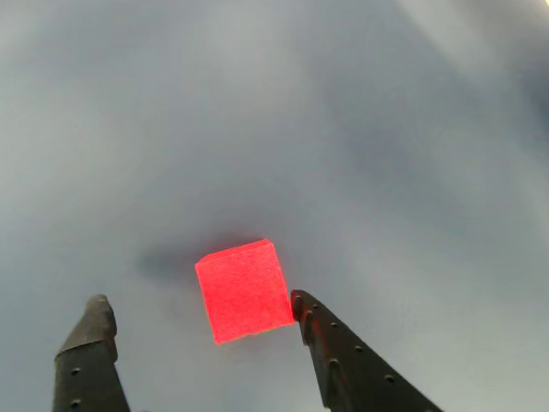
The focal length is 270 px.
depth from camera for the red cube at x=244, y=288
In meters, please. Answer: roughly 0.120m
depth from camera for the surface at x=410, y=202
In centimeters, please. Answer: roughly 18.0cm
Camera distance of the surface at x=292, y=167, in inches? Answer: roughly 6.6in
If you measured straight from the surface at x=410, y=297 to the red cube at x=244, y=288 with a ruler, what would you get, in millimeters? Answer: roughly 113mm
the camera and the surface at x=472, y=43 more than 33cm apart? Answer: no
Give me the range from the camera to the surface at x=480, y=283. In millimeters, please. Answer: roughly 182mm
